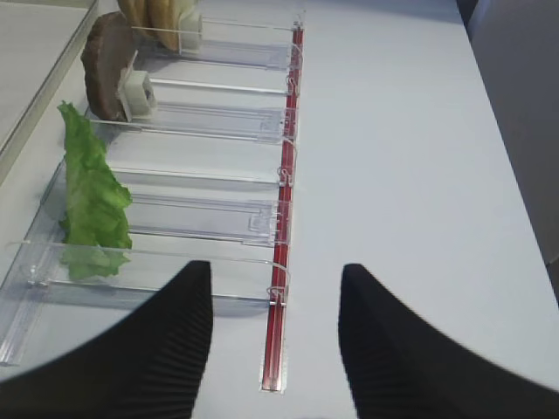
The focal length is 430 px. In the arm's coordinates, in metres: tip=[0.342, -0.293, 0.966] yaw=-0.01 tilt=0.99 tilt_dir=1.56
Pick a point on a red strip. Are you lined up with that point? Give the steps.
Red strip: pixel (283, 244)
Where the gripper would land if it went straight down: (279, 398)
Error right in the image: about 0.003 m
Error up in the image: about 0.108 m
Image right, in the arm's axes = (cos(yaw), sin(yaw)) = (cos(-0.01), sin(-0.01)) = (1.000, -0.010)
Image up, in the arm's axes = (-sin(yaw), cos(yaw)) = (0.010, 1.000)
Move = error right * image right + error up * image up = 0.003 * (1.000, -0.010) + 0.108 * (0.010, 1.000) = (0.004, 0.108) m
Target = tip + move = (0.342, -0.293) + (0.004, 0.108) = (0.346, -0.185) m
Length of the move = sqrt(0.004^2 + 0.108^2) = 0.108 m
Lined up (within 0.02 m)? 0.108 >= 0.02, so no
